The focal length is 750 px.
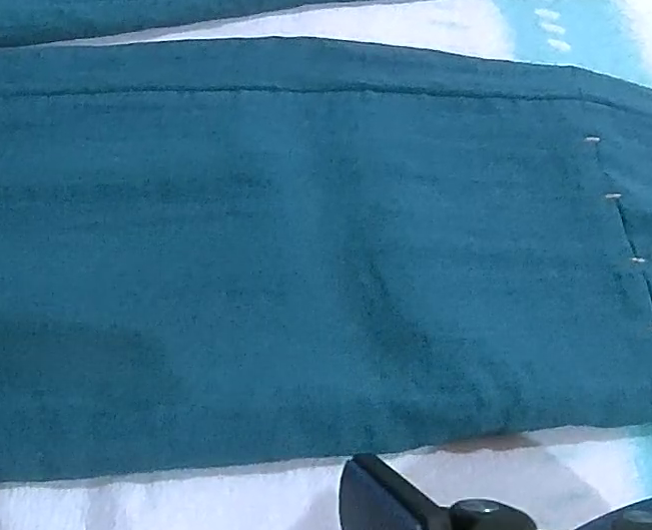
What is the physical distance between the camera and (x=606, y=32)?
431 millimetres

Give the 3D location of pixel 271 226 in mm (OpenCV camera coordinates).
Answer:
(-21, -15, 290)

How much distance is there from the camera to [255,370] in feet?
0.845

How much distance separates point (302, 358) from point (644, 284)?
6.53 inches

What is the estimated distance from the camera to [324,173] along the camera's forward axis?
1.016 ft

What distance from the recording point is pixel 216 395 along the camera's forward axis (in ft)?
0.819

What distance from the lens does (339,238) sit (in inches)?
11.56

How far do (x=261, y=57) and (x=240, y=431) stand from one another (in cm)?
17.9

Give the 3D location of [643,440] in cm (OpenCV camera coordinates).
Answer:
(13.2, 6.7, 27.9)

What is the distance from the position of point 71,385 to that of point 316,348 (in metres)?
0.088

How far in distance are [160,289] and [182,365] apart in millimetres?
31

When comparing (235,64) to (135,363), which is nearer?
(135,363)

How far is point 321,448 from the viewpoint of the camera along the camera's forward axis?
248mm

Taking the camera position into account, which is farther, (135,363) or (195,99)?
(195,99)

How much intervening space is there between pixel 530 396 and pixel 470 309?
0.041 metres

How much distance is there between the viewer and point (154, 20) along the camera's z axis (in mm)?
343

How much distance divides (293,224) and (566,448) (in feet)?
0.450

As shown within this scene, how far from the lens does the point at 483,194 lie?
32.3 cm

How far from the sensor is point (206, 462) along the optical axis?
23.8 cm

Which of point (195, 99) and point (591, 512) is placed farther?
point (195, 99)

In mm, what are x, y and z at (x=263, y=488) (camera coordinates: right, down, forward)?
(-19, 74, 240)
